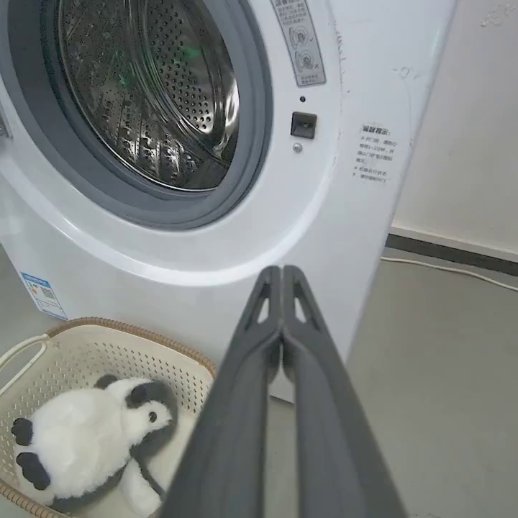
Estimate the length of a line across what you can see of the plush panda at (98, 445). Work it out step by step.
Real size ~ 14.0 cm
Edges: (68, 391), (119, 481)
Apparent size = sqrt((119 - 68)**2 + (481 - 391)**2) = 103 px
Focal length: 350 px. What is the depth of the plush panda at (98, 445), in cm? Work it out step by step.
Distance from the camera = focal length * real size / apparent size = 350 * 14.0 / 103 = 47.6 cm
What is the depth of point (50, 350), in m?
0.532
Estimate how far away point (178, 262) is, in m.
0.493
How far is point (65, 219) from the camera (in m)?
0.524
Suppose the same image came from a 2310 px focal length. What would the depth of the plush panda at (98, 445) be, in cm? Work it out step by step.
Distance from the camera = focal length * real size / apparent size = 2310 * 14.0 / 103 = 314.0 cm
